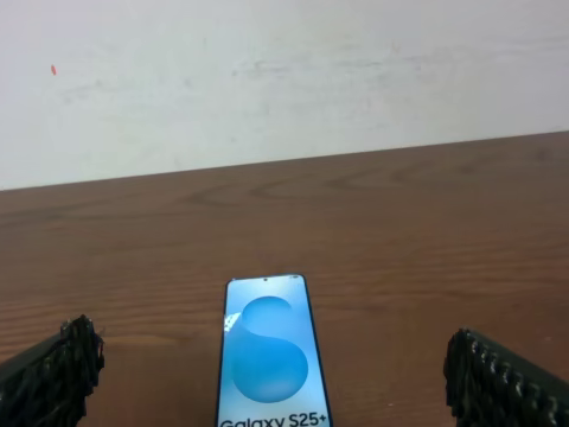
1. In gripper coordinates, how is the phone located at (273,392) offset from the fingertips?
0.1 in right, then 5.9 in down, then 4.3 in forward
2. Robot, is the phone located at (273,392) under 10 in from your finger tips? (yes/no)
yes
